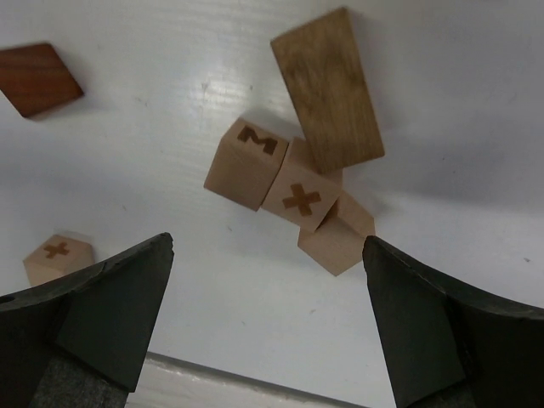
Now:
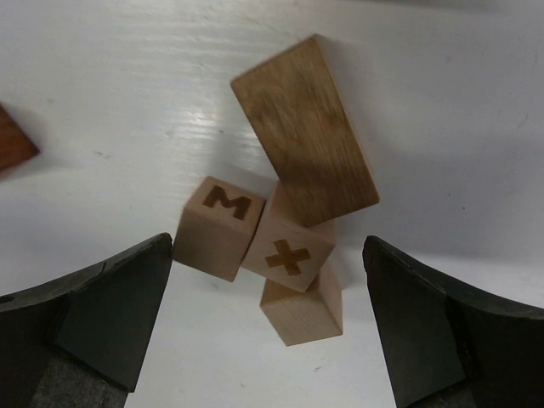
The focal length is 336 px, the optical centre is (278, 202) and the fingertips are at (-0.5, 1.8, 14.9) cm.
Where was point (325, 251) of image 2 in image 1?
[334, 195]
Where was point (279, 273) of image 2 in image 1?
[293, 214]
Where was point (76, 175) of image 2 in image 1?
[116, 118]
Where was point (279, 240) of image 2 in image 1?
[295, 183]
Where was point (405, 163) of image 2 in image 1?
[409, 127]
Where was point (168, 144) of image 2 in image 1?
[202, 96]
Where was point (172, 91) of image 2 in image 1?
[212, 47]
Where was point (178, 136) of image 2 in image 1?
[212, 89]
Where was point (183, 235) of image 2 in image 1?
[218, 165]
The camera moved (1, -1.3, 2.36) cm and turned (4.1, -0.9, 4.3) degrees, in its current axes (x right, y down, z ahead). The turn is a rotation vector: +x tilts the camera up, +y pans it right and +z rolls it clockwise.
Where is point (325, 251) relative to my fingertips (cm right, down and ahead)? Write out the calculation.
Same point in image 1: (334, 195)
Lens distortion: small
Without the rotation = (334, 195) rotated by (-4.1, 0.9, -4.3) degrees = (340, 215)
Disparity in y = 215 - 251 = -36 px
Pixels from centre = 215 - 202 = 13 px
Depth = (focal length * move down - pixels from centre * move ahead) / disparity = (336 * (-1.3) - 13 * 2.36) / (-36) = (-436.8 - 30.68) / (-36) = -467.48 / (-36) = 13.0 cm
Right of the camera = (x - centre x) * depth / focal length = (325 - 278) * 13.0 / 336 = 1.8 cm
Down from the camera = (y - centre y) * depth / focal length = (251 - 202) * 13.0 / 336 = 1.9 cm
Offset = (right, down, depth) - fingertips = (1.8, 1.9, 13.0) - (-0.5, 1.8, 14.9) = (2.3, 0.1, -1.9) cm
Would closing now pinch that exact spot? maybe
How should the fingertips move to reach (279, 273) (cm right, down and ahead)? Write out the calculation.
Same point in image 1: (293, 214)
Lens distortion: small
Without the rotation = (293, 214) rotated by (-4.1, 0.9, -4.3) degrees = (300, 237)
Disparity in y = 237 - 273 = -36 px
Pixels from centre = 237 - 202 = 35 px
Depth = (focal length * move down - pixels from centre * move ahead) / disparity = (336 * (-1.3) - 35 * 2.36) / (-36) = (-436.8 - 82.6) / (-36) = -519.4 / (-36) = 14.4 cm
Right of the camera = (x - centre x) * depth / focal length = (279 - 278) * 14.4 / 336 = 0.0 cm
Down from the camera = (y - centre y) * depth / focal length = (273 - 202) * 14.4 / 336 = 3.0 cm
Offset = (right, down, depth) - fingertips = (0.0, 3.0, 14.4) - (-0.5, 1.8, 14.9) = (0.5, 1.2, -0.5) cm
Would closing now pinch that exact spot? yes
